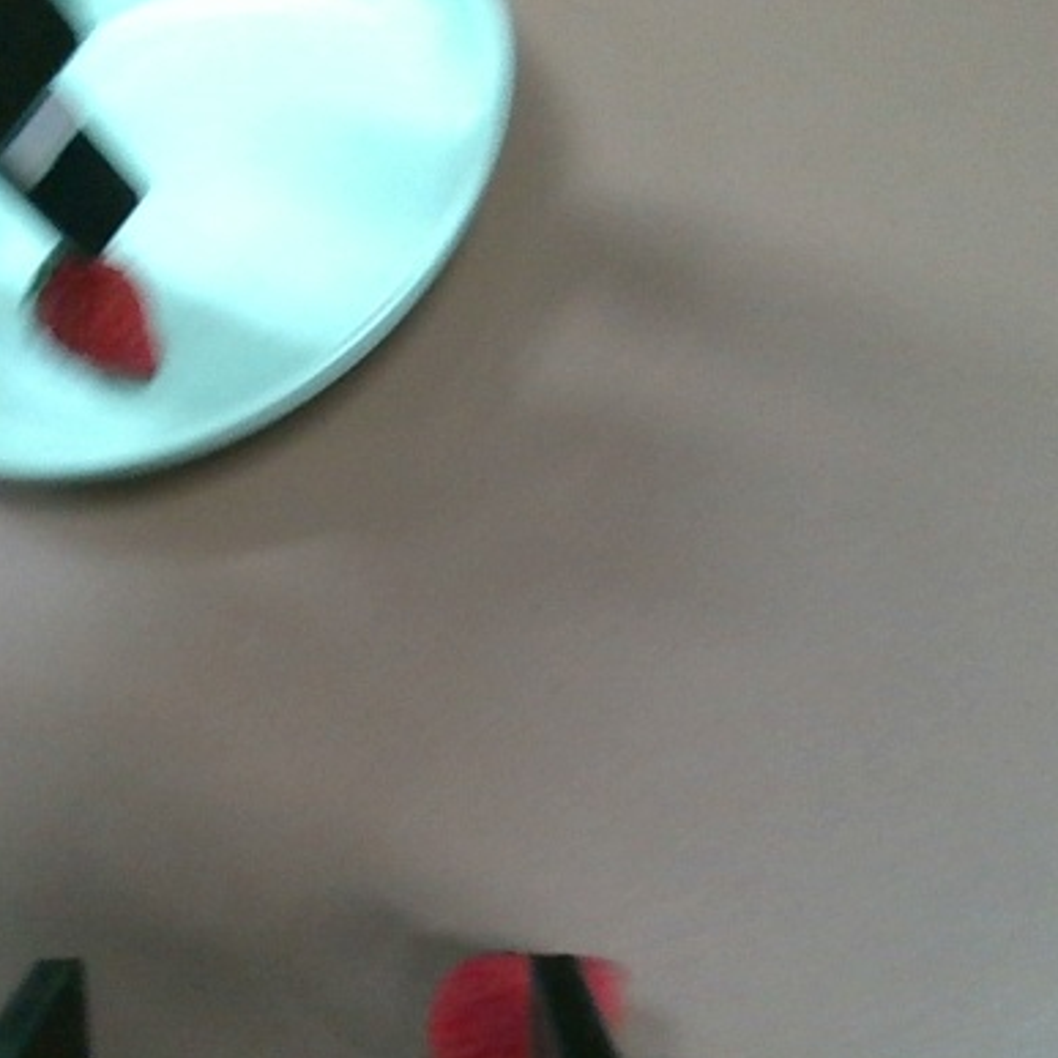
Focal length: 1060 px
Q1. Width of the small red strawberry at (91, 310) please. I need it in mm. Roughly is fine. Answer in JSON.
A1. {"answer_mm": 32}

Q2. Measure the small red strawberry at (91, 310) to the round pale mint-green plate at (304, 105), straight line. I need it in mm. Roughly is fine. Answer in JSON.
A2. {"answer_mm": 89}

